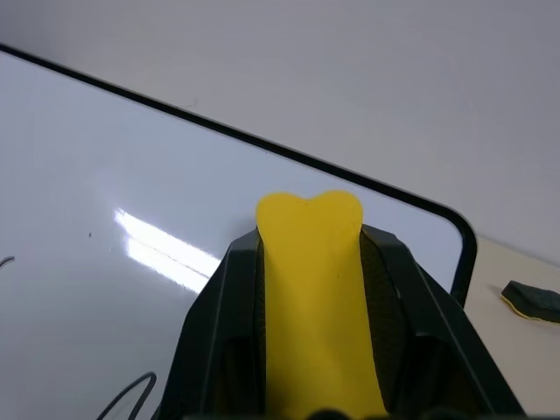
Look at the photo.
depth of the eraser at column 311, row 279
(Unit: cm) Roughly is fine. Answer: 9 cm
The spot at pixel column 348, row 200 nearer to the lens than the spot at pixel column 99, row 102? Answer: yes
Now find how far the eraser at column 311, row 279 is from the spot at pixel column 154, row 209. (Unit: cm) Roughly is fine. Answer: 7 cm
Where along the depth axis is the spot at pixel column 321, row 262, counting from the camera (cm)? Roughly is fine. Answer: 9 cm
Work out how far the spot at pixel column 187, row 255 is from the camera's viewpoint. (Unit: cm) Roughly is fine. Answer: 12 cm
